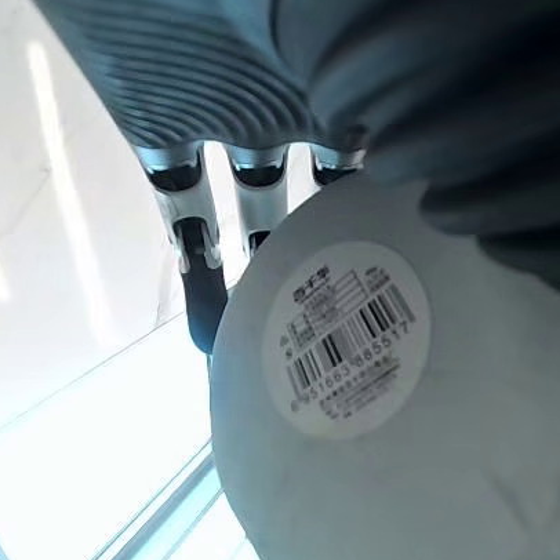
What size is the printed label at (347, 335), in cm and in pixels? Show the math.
True span ≈ 4.6 cm
Endpoints: (333, 437), (361, 242)
Span in pixels = √((361 - 333)² + (437 - 242)²) = 197 px
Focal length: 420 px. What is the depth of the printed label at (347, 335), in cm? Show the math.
Distance from the camera = focal length · true span / span in pixels = 420 · 4.6 / 197 = 9.8 cm
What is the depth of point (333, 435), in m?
0.097
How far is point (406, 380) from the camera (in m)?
0.089
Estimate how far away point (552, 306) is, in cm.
7.1
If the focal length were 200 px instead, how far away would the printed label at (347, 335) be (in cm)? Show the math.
Distance from the camera = focal length · true span / span in pixels = 200 · 4.6 / 197 = 4.7 cm
